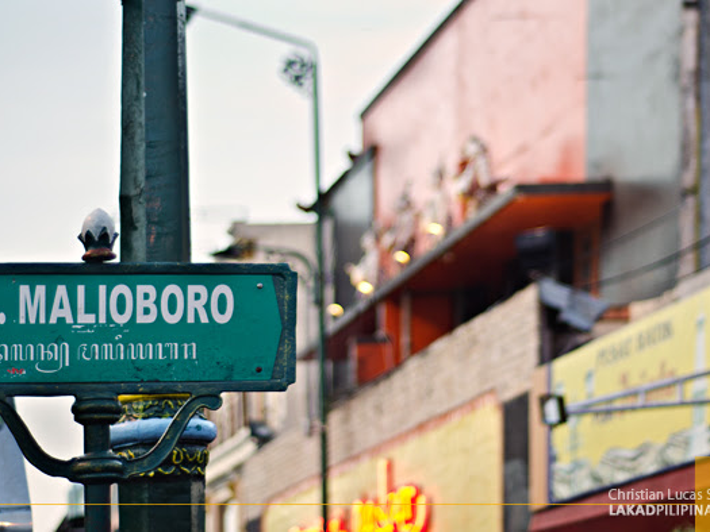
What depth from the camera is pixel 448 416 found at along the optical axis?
1167 inches

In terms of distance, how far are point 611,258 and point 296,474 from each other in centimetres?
1414

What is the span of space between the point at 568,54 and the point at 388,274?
385 inches

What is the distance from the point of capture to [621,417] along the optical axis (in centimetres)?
2139

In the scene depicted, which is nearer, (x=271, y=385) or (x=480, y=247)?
(x=271, y=385)

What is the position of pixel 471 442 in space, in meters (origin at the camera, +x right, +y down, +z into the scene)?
(1.81, 2.74, 28.07)

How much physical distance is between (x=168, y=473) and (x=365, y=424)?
96.2ft

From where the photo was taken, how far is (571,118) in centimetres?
2848

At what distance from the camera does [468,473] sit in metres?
28.0

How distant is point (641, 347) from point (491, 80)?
12.0 meters

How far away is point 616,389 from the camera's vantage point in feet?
71.5

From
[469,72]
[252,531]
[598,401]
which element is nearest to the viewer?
[598,401]

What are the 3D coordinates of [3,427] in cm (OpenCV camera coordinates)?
(-208, 96, 1069)

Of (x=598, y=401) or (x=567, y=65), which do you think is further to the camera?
(x=567, y=65)

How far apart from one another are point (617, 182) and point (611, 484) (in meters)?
7.10

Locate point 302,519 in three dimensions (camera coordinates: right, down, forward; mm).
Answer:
(-1126, 5413, 38558)

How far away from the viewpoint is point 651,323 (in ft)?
68.6

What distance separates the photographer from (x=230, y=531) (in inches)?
1926

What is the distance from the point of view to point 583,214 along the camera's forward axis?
28453mm

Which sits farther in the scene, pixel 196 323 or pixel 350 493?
pixel 350 493

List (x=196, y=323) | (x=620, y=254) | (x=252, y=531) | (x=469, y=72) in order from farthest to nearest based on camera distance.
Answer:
(x=252, y=531), (x=469, y=72), (x=620, y=254), (x=196, y=323)

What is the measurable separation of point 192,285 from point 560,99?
24.4 meters

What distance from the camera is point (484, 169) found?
31150 mm
